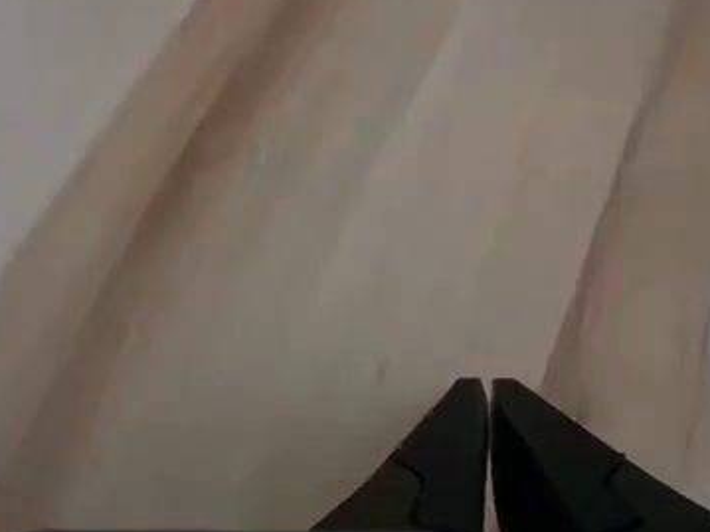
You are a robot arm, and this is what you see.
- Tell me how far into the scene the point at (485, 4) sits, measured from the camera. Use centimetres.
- 14.9 cm
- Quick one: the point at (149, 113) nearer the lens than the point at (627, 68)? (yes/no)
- Yes
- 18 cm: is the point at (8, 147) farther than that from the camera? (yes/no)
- No
